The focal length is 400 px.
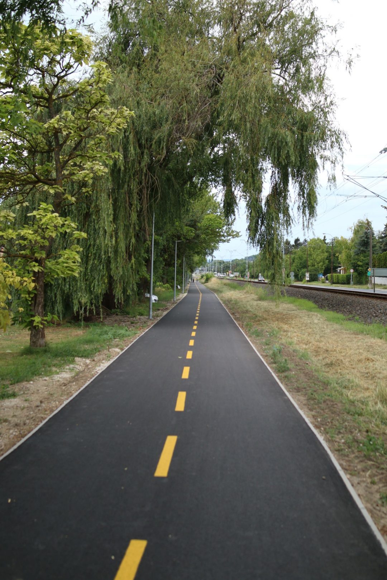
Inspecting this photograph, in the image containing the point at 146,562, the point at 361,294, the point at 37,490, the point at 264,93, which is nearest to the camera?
the point at 146,562

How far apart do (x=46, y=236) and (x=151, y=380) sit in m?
4.00

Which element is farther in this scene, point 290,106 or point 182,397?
point 290,106

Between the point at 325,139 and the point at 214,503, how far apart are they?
13983 millimetres

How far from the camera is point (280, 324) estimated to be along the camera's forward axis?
17547mm

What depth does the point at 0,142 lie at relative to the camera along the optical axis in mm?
8789

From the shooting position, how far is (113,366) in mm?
9070

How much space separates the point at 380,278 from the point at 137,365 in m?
58.3

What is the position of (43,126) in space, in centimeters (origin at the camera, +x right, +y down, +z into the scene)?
(-315, -342, 828)

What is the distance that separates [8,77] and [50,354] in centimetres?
629

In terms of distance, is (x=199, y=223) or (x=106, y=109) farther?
(x=199, y=223)

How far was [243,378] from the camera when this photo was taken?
315 inches

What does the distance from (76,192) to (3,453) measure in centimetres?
771

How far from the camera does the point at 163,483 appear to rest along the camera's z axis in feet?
12.6

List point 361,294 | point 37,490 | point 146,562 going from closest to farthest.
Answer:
1. point 146,562
2. point 37,490
3. point 361,294

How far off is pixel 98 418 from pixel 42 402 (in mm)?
1426

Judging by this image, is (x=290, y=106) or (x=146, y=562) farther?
(x=290, y=106)

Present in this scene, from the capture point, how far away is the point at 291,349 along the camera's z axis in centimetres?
1164

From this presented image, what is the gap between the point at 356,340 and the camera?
493 inches

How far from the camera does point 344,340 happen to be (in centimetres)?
1269

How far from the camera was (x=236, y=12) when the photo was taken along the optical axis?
1435 cm

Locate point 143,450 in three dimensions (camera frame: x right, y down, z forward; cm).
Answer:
(-58, 187, 460)

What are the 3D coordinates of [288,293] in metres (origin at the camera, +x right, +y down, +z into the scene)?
(9.47, 0.38, 39.47)
